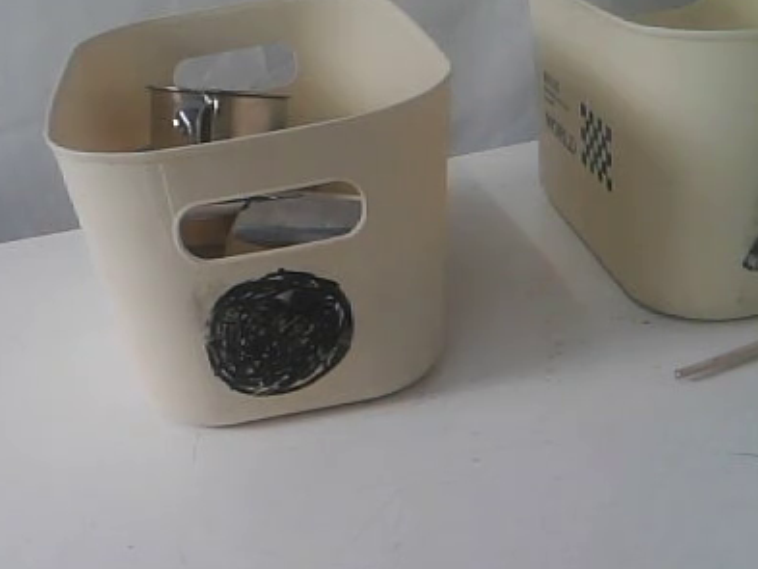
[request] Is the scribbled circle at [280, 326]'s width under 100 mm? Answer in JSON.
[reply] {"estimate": true}
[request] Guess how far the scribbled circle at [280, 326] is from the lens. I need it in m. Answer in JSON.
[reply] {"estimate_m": 0.433}
